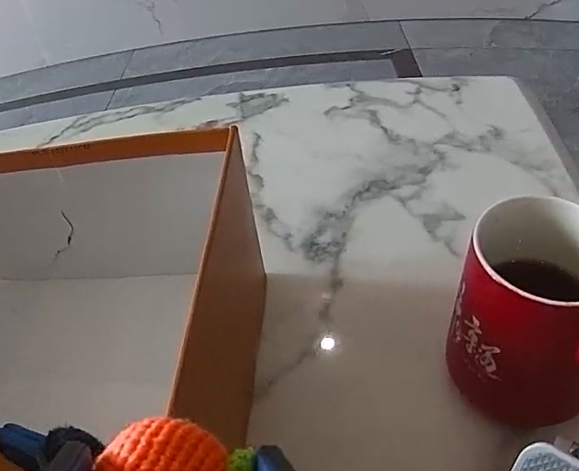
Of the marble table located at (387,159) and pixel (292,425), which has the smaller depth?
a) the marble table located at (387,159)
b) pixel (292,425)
b) pixel (292,425)
